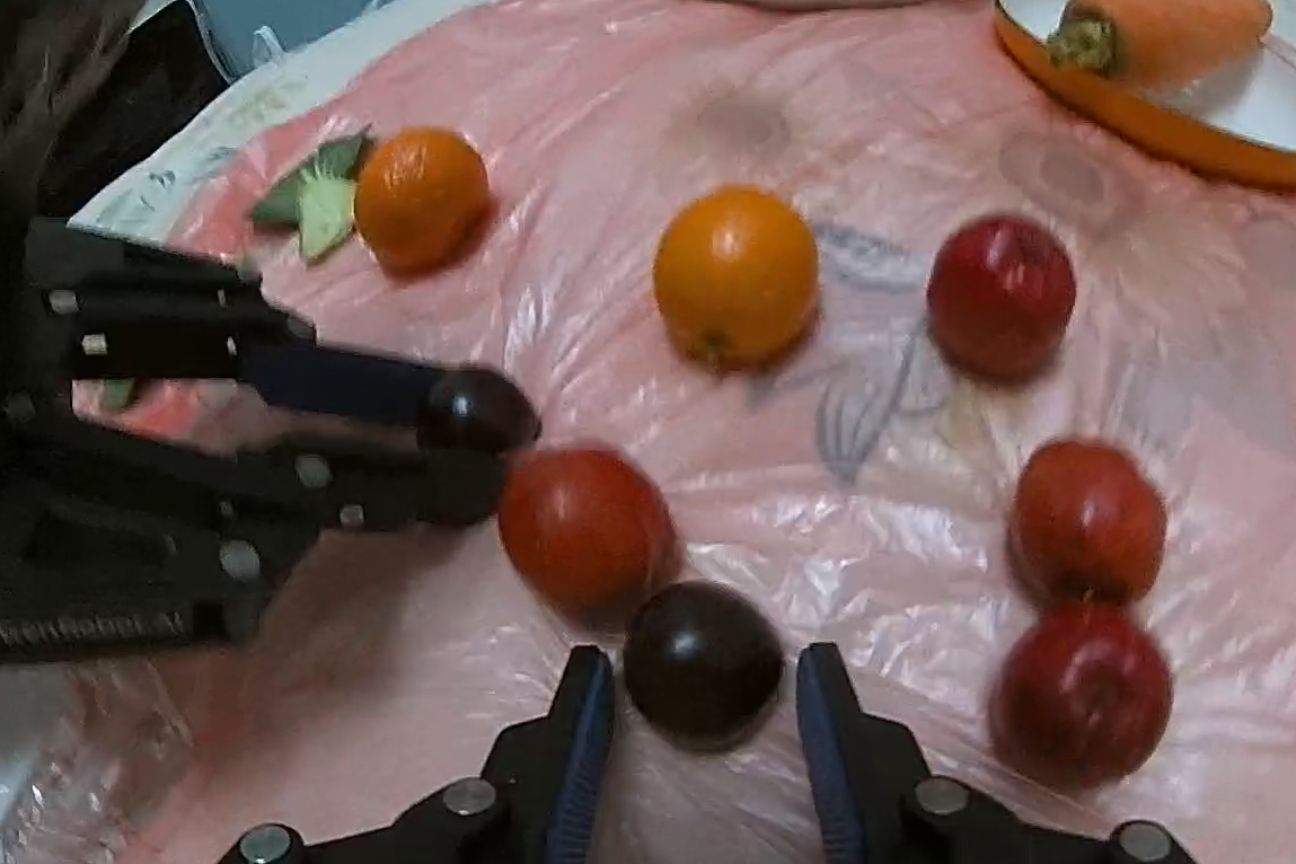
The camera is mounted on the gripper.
Which way would a fan aimed from the smaller orange located at 425,188 at the bigger orange located at 738,259 push the air, left or right as seen by the camera? Answer: right
If you average the pixel positions of the smaller orange located at 425,188 and the bigger orange located at 738,259, is the result to the right or left of the bigger orange located at 738,259? Answer: left
